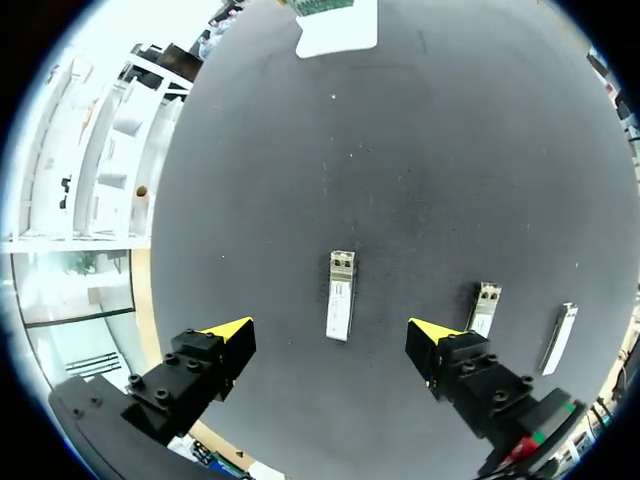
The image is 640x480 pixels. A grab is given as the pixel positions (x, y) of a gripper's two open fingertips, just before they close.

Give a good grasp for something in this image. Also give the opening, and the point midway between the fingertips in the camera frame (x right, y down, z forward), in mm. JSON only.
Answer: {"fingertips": [[302, 291], [386, 297]], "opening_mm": 57, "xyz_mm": [8, 32, 132]}

